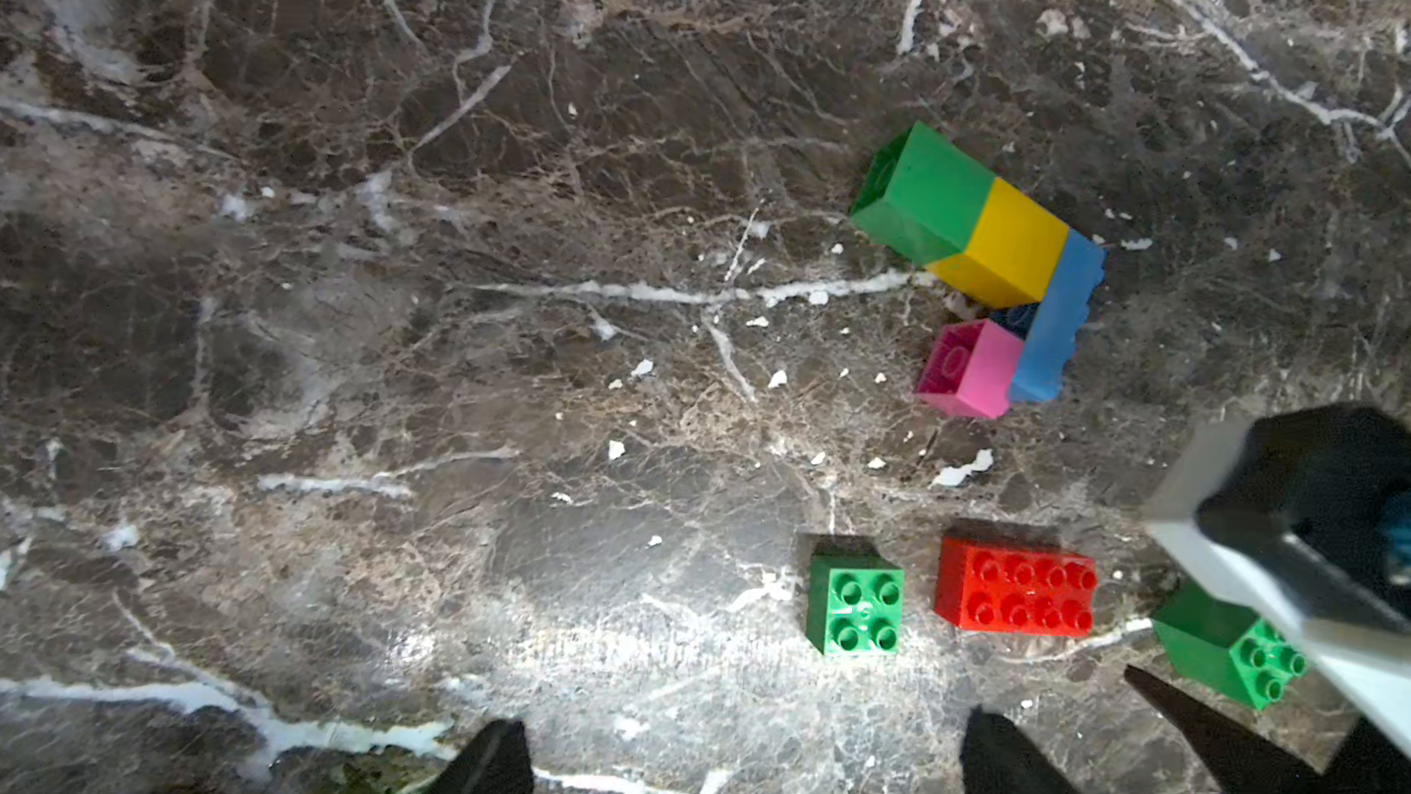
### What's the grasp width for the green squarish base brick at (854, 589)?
About 4 cm, judging by the image.

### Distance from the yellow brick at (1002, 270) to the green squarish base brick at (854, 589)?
About 13 cm apart.

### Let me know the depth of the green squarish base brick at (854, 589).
Around 24 cm.

